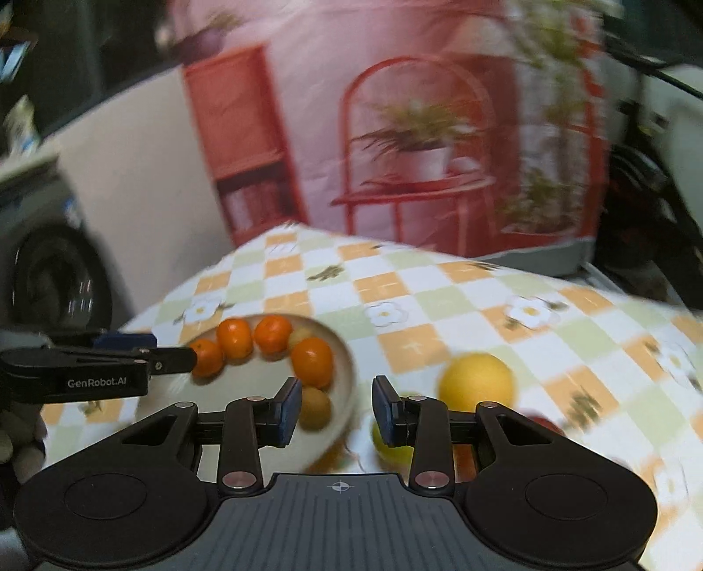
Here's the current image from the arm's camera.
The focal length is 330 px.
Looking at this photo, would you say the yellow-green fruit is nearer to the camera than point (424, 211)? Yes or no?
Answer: Yes.
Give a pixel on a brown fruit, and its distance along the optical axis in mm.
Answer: (314, 406), 222 mm
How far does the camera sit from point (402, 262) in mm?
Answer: 419
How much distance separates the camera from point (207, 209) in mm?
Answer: 1058
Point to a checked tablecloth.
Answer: (440, 290)
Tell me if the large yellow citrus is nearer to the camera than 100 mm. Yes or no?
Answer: No.
